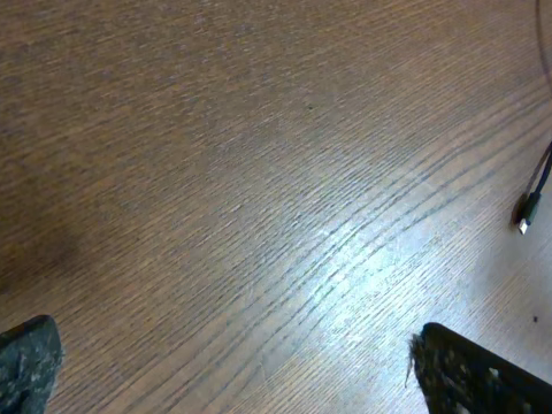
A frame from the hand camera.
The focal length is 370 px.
range the spot at (75, 158) to the spot at (467, 71) (millimeters): 211
estimated 3D distance, the spot at (381, 384) to the spot at (17, 211) (millimeters): 176
depth of the spot at (75, 158) (millimeters): 114
closer one (the spot at (467, 71), the spot at (530, 129)): spot at (467, 71)
the spot at (17, 211) z distance from camera (millimeters): 106
the spot at (411, 122) range from camera (millimeters): 196
the spot at (454, 93) depth from viewpoint (millimeters): 214
